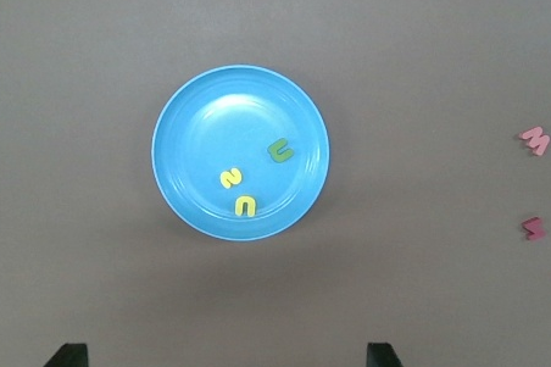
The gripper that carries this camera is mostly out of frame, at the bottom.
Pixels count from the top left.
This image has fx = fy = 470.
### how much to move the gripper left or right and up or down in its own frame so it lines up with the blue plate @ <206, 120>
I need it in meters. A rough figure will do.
left: 0.05 / up: 0.09

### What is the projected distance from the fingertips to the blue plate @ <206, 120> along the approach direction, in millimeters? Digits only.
384

